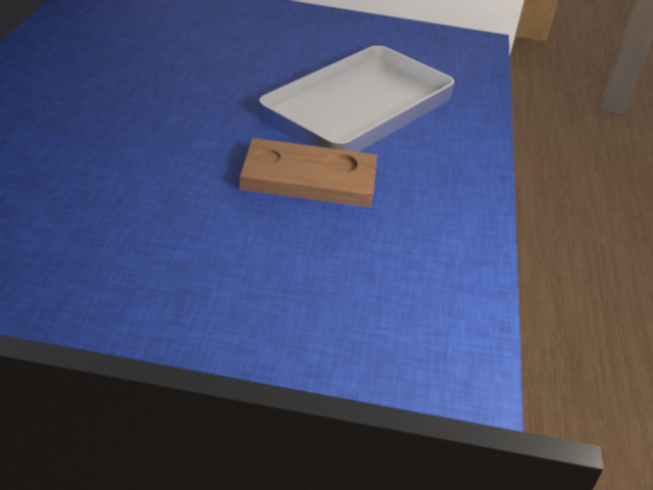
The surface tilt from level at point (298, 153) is 0°.
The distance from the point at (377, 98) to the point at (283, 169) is 0.279 m.
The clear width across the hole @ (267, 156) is 0.035 m.
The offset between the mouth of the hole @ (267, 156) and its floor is 0.005 m.
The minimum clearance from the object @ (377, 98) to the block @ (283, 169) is 0.005 m.
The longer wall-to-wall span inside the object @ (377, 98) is 0.286 m.
